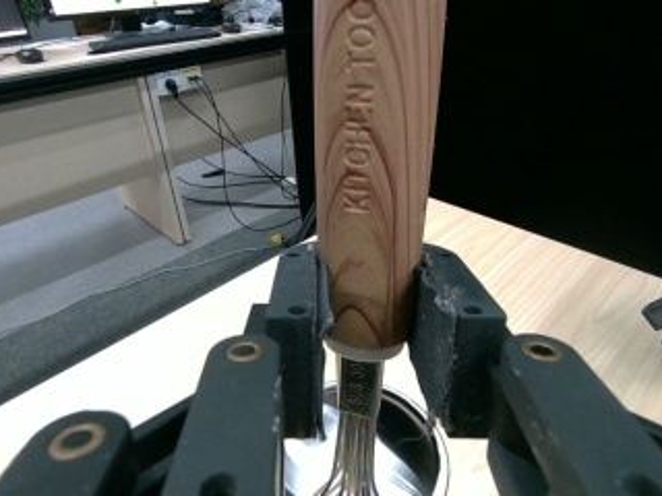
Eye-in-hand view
Can you tell how far the handle at pixel (x=371, y=174) is from the camera? Answer: Somewhere near 8.6 cm.
Can you tell how far point (x=470, y=393) is from the camera? Answer: Somewhere near 7.9 cm.
Can you tell how far point (x=75, y=213) is from the camera? Answer: Somewhere near 204.8 cm.
Can you tell how far point (x=400, y=335) is from the camera? Answer: Somewhere near 10.2 cm.
Can you tell how far point (x=263, y=60) is from the camera? Answer: Somewhere near 177.5 cm.
Can you tell how far point (x=605, y=308) is from the camera? Answer: Somewhere near 49.3 cm.
which one is more distant point (x=305, y=379) or point (x=487, y=271) Answer: That's point (x=487, y=271).
